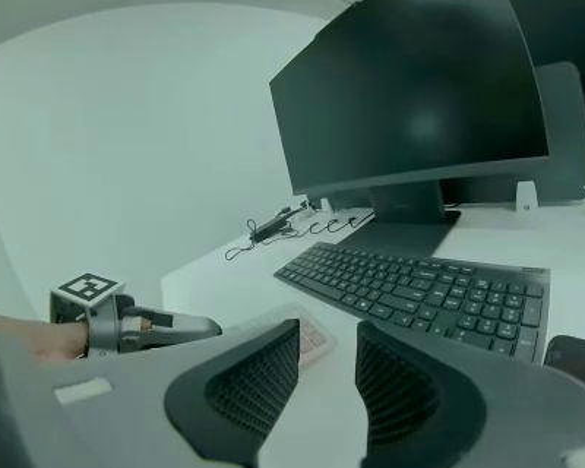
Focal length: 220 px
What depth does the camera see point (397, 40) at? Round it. approx. 22 centimeters
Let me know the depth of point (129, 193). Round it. approx. 115 centimeters
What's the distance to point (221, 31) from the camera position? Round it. approx. 131 centimeters
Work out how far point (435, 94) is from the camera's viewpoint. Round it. approx. 21 centimeters
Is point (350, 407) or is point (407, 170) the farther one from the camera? point (407, 170)
